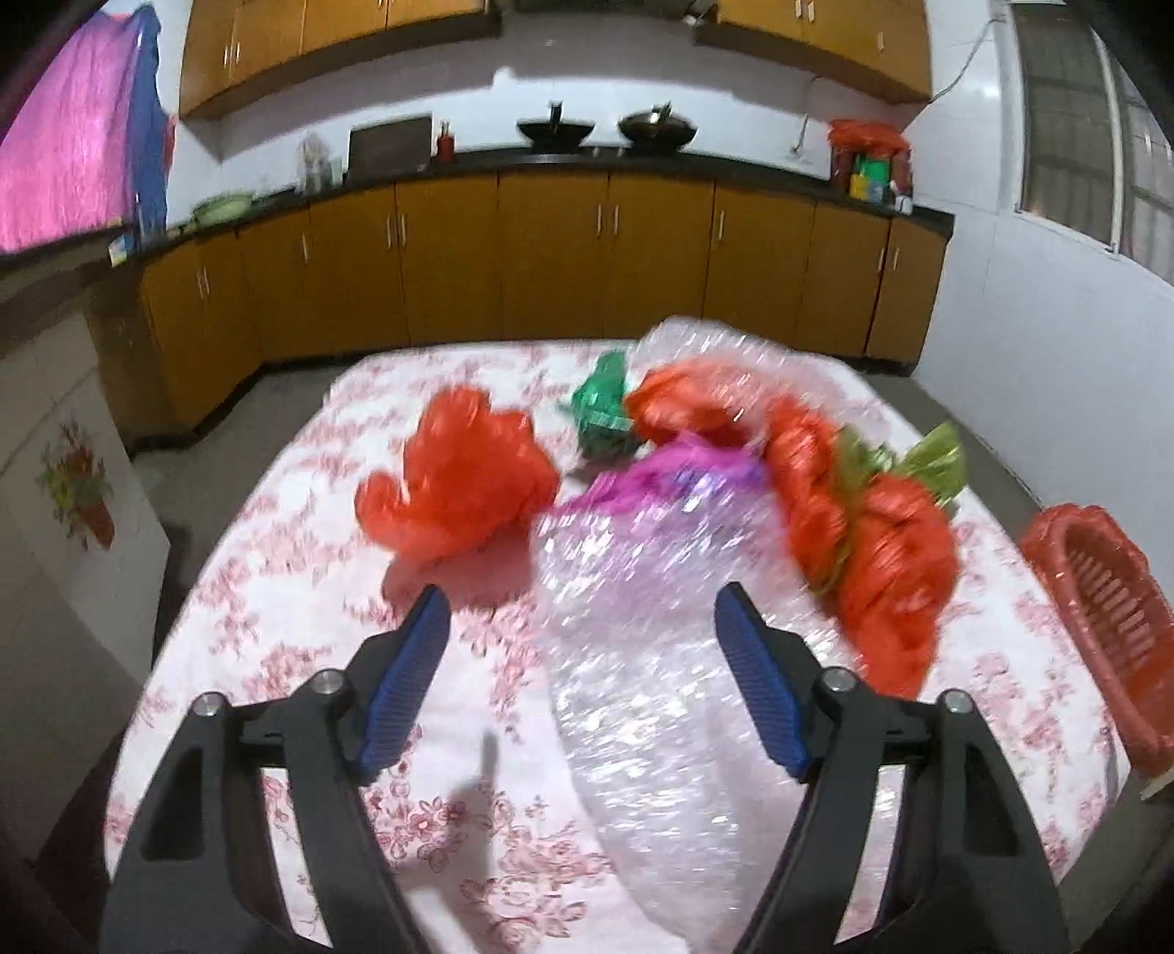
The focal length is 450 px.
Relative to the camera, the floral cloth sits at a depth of 0.111 meters.
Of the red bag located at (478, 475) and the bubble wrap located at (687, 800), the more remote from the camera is the red bag.
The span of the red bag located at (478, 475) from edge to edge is 0.057 meters.
